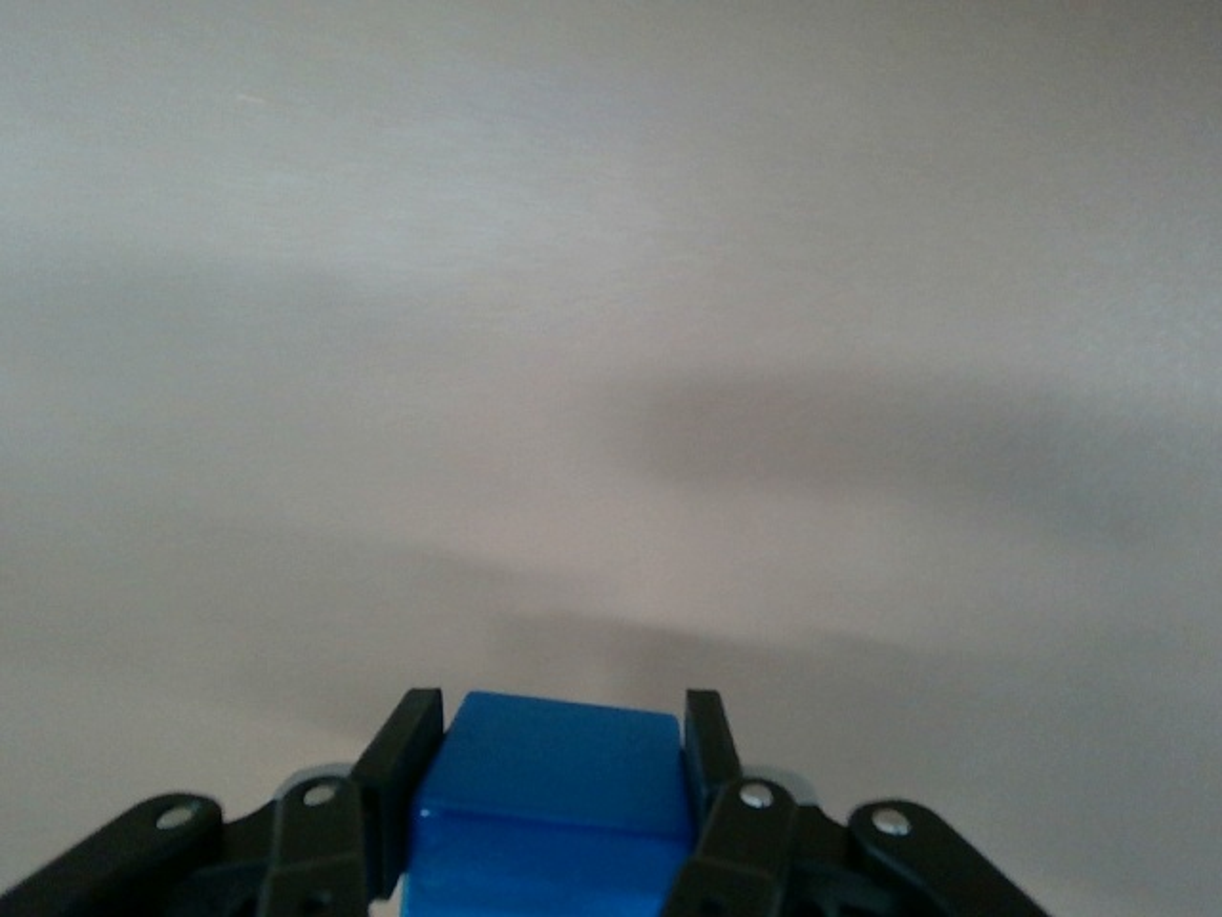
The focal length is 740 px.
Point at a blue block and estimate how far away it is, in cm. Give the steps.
Location: (552, 799)
Endpoints: (419, 804), (688, 804)
Apparent size = 688 - 419 = 269 px
Real size ≈ 4.5 cm
Depth = focal length · real size / apparent size = 740 · 4.5 / 269 = 12.4 cm
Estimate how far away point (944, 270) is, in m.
0.186
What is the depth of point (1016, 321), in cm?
18.6
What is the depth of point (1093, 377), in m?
0.187
